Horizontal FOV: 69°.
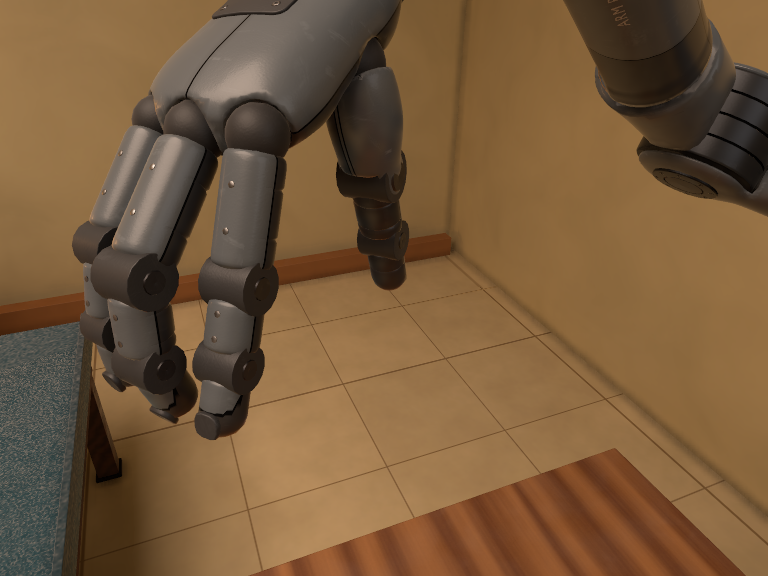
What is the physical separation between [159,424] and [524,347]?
1.385m

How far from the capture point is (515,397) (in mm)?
1983

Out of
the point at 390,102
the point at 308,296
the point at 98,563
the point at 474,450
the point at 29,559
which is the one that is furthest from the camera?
the point at 308,296

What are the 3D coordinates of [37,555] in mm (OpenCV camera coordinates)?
(-552, 426, 889)

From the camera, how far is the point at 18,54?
6.451 ft

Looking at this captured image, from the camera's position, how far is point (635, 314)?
1883 millimetres

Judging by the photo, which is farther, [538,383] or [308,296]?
[308,296]

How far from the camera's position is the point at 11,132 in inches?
81.34

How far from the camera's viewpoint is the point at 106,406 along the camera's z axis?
6.292 ft

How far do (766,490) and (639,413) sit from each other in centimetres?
43.3

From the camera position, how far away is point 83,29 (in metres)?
2.004

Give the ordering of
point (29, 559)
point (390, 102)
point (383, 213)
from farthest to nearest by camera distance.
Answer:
point (29, 559)
point (383, 213)
point (390, 102)

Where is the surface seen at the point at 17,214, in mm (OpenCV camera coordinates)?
(-1446, -290, 2200)

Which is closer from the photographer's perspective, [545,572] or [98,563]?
[545,572]

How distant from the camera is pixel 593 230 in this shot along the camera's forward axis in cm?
199.8

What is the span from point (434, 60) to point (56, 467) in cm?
221.5

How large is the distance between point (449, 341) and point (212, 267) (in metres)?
2.146

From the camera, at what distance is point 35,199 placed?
2.200 meters

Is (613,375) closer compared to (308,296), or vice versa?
(613,375)

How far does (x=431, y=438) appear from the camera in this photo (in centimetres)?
180.5

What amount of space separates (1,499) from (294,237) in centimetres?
184.7

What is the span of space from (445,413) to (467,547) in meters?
1.370

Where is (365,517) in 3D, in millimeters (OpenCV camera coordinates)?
(-51, 635, 1542)
